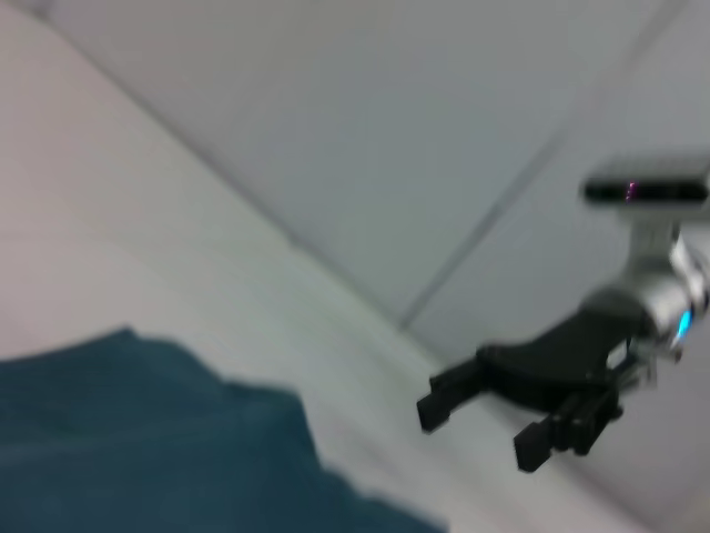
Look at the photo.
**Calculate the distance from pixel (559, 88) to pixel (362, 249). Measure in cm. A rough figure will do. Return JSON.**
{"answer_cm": 31}

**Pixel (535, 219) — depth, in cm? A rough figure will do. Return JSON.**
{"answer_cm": 80}

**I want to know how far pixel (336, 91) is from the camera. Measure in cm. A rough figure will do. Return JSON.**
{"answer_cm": 88}

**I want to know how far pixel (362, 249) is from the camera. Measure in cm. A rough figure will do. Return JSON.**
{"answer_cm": 89}

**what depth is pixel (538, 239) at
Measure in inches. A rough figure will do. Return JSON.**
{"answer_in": 32}

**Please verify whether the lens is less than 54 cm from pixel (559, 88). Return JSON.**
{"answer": false}

